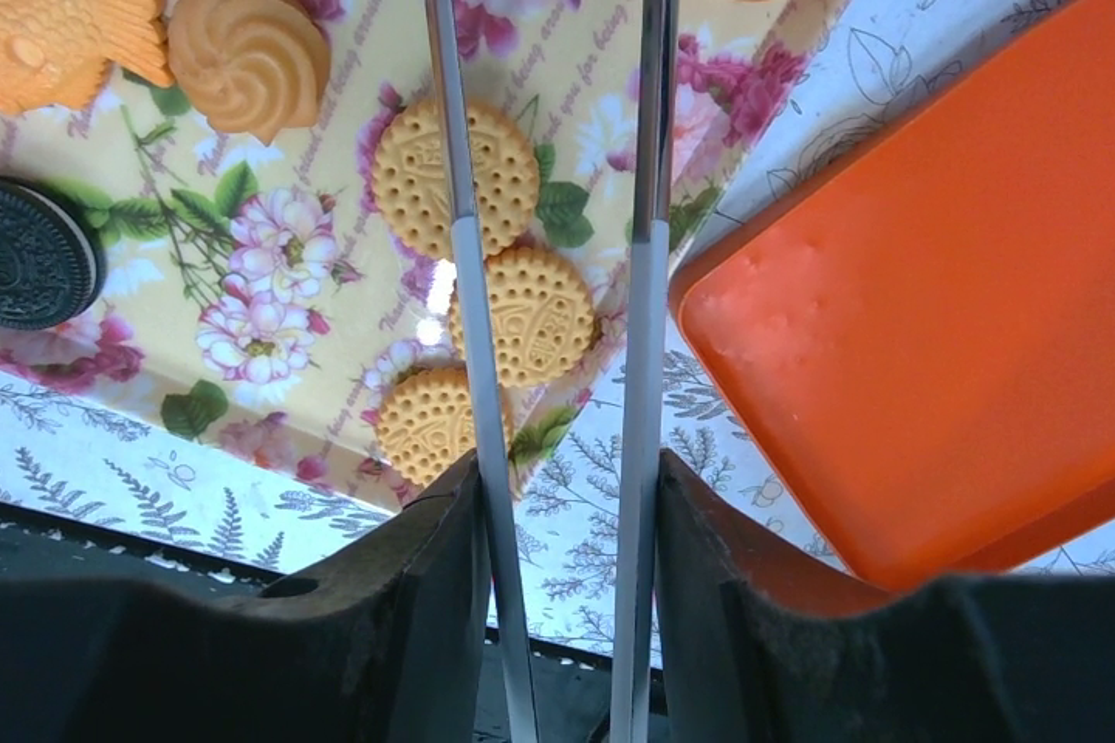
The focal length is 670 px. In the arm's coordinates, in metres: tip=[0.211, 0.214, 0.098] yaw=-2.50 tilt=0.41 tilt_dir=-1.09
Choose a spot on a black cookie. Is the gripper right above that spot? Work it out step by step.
Black cookie: at (11, 259)
Going straight down, the gripper lands at: (558, 323)
Error right in the image ≈ -0.162 m
Error up in the image ≈ 0.027 m
Image right, in the arm's axes = (cos(yaw), sin(yaw)) = (cos(-2.50), sin(-2.50)) = (-0.801, -0.598)
Image up, in the arm's axes = (-sin(yaw), cos(yaw)) = (0.598, -0.801)
Move = error right × image right + error up × image up = -0.162 × (-0.801, -0.598) + 0.027 × (0.598, -0.801) = (0.146, 0.075) m
New position = tip + move = (0.211, 0.214) + (0.146, 0.075) = (0.357, 0.289) m
Distance to move = √(0.146² + 0.075²) = 0.164 m
Lined up (within 0.02 m)? 0.164 ≥ 0.02, so no
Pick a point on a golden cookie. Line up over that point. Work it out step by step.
Golden cookie: at (539, 297)
Going straight down, the gripper lands at: (558, 323)
Error right in the image ≈ -0.006 m
Error up in the image ≈ 0.008 m
Image right, in the arm's axes = (cos(yaw), sin(yaw)) = (cos(-2.50), sin(-2.50)) = (-0.801, -0.598)
Image up, in the arm's axes = (-sin(yaw), cos(yaw)) = (0.598, -0.801)
Move = error right × image right + error up × image up = -0.006 × (-0.801, -0.598) + 0.008 × (0.598, -0.801) = (0.010, -0.003) m
New position = tip + move = (0.211, 0.214) + (0.010, -0.003) = (0.221, 0.211) m
Distance to move = √(0.010² + (-0.003)²) = 0.010 m
Lined up to begin with (within 0.02 m)? 0.010 < 0.02, so yes
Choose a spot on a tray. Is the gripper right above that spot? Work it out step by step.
Tray: at (954, 321)
Going straight down, the gripper lands at: (558, 323)
Error right in the image ≈ 0.147 m
Error up in the image ≈ -0.010 m
Image right, in the arm's axes = (cos(yaw), sin(yaw)) = (cos(-2.50), sin(-2.50)) = (-0.801, -0.598)
Image up, in the arm's axes = (-sin(yaw), cos(yaw)) = (0.598, -0.801)
Move = error right × image right + error up × image up = 0.147 × (-0.801, -0.598) + (-0.010) × (0.598, -0.801) = (-0.124, -0.080) m
New position = tip + move = (0.211, 0.214) + (-0.124, -0.080) = (0.087, 0.134) m
Distance to move = √((-0.124)² + (-0.080)²) = 0.148 m
Lined up (within 0.02 m)? 0.148 ≥ 0.02, so no
